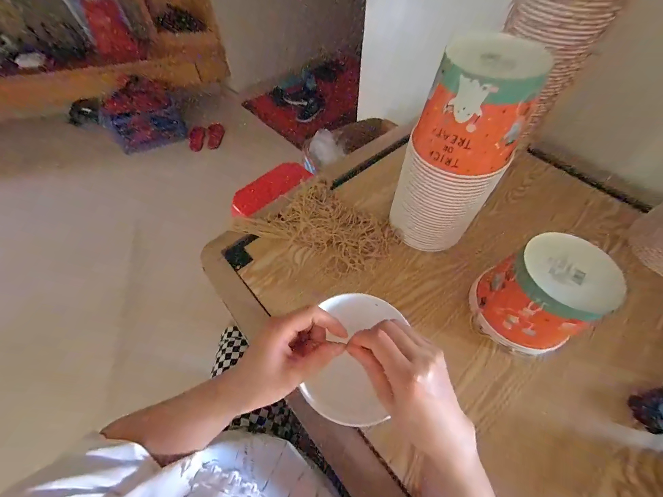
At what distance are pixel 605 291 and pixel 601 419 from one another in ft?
0.728

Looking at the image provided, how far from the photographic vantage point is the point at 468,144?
1.286 ft

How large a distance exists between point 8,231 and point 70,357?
0.284 meters

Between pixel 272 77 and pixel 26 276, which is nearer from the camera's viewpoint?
pixel 26 276

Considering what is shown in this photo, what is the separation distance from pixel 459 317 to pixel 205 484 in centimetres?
45.4

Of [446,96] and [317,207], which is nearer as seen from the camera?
[446,96]

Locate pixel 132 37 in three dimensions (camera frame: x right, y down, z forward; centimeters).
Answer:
(-33.1, -35.0, 46.7)

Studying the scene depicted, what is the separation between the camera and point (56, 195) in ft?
1.552

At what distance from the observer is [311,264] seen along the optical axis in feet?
1.925

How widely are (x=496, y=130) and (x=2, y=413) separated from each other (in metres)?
0.904

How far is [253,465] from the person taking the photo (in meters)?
0.354

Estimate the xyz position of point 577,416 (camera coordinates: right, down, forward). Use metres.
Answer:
(0.388, 0.266, 0.445)

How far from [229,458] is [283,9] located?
3.635ft

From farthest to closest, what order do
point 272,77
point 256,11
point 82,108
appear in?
point 272,77 > point 256,11 > point 82,108

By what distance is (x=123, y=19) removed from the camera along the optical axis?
0.443 metres

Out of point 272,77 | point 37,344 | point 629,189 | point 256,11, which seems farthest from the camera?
point 272,77

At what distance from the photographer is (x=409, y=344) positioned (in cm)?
24.6

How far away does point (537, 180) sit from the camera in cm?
70.2

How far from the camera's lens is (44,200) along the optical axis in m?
0.458

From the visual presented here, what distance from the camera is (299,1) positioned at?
0.859 m

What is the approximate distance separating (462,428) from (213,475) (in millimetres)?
250

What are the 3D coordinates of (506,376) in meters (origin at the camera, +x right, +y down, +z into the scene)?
(0.300, 0.219, 0.481)

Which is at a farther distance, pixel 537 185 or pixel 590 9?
pixel 537 185
